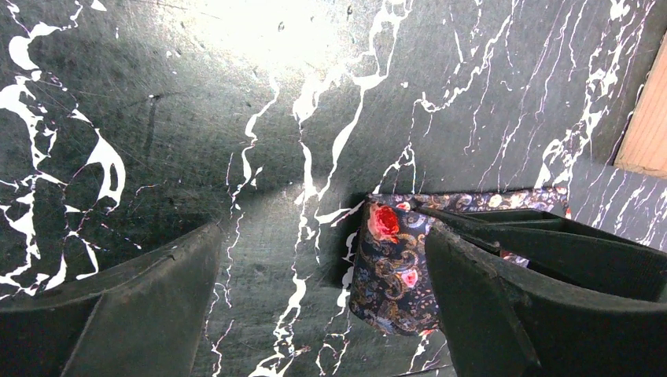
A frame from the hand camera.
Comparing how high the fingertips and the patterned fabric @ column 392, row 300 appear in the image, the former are higher.
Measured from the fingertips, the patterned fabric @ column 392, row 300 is 5.6 centimeters away.
